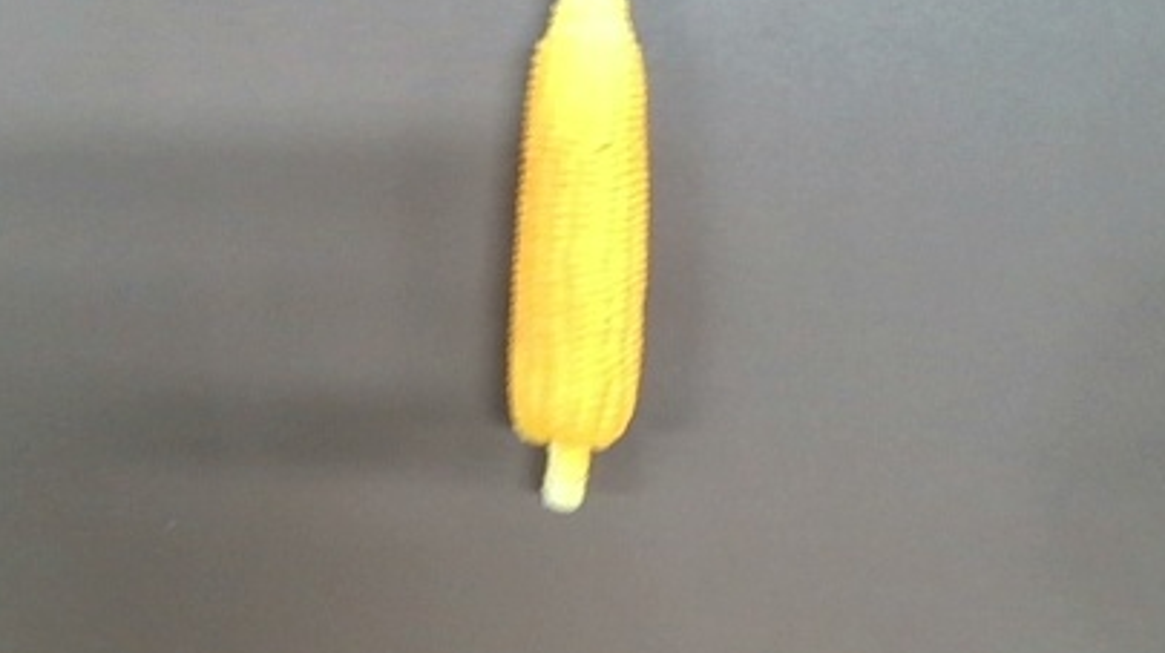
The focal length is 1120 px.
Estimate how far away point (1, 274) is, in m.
0.456
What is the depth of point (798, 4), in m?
0.400
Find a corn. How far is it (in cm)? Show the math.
Position in the image: (585, 191)
Endpoints: (515, 222), (647, 229)
Apparent size = sqrt((647 - 515)^2 + (229 - 222)^2) = 132 px
Actual size ≈ 4.8 cm
Distance = focal length * actual size / apparent size = 1120 * 4.8 / 132 = 40.7 cm
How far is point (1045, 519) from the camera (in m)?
0.457
